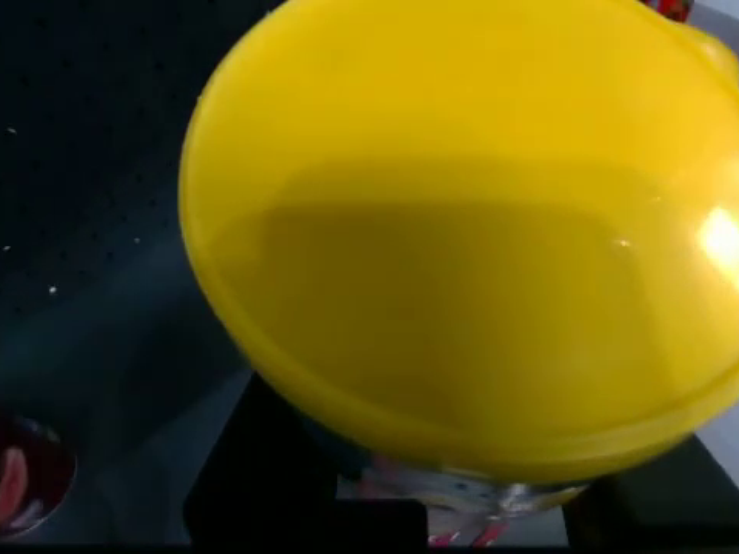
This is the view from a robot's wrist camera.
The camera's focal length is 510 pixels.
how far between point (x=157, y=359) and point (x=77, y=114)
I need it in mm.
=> 178 mm
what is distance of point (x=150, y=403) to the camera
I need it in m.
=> 0.353 m
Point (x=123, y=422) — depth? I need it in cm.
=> 34.6 cm
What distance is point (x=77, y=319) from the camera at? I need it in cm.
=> 40.4 cm
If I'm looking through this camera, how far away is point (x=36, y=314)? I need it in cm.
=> 40.8 cm
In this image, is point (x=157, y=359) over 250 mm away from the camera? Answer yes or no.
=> Yes
